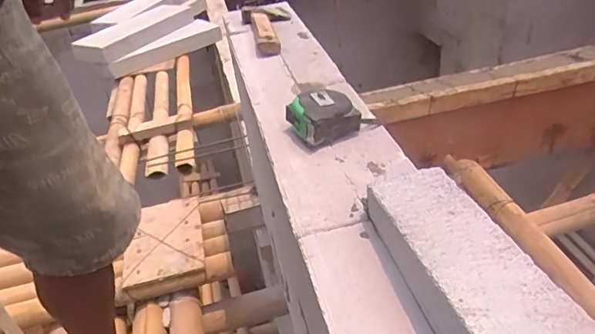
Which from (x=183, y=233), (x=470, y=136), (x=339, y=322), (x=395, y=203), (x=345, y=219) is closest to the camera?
(x=339, y=322)

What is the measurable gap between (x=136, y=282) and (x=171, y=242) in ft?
0.384

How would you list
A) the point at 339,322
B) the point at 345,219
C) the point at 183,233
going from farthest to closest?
1. the point at 183,233
2. the point at 345,219
3. the point at 339,322

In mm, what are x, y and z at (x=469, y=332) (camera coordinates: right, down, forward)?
(104, 100, 291)

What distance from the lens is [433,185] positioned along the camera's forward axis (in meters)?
0.430

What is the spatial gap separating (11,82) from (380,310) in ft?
1.383

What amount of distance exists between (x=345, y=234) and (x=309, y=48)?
483 mm

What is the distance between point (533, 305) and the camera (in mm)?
300

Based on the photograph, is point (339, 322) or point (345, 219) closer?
point (339, 322)

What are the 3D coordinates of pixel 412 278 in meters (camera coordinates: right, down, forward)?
(0.089, 0.086, 0.371)

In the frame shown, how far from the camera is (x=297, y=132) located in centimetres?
59.8

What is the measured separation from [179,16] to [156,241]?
1715 millimetres

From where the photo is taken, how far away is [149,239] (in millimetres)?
1086

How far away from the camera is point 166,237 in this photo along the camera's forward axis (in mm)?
1093

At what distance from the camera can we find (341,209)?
481mm

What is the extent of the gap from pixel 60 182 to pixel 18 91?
0.108 meters

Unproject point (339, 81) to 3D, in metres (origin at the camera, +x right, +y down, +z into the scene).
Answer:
(0.064, -0.130, 0.732)

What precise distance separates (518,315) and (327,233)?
19.4 centimetres

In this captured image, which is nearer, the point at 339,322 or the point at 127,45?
the point at 339,322

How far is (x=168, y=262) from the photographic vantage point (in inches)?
40.66

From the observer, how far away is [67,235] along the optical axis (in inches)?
22.96

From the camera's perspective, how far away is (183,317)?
101.2cm

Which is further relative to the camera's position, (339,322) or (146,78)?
(146,78)
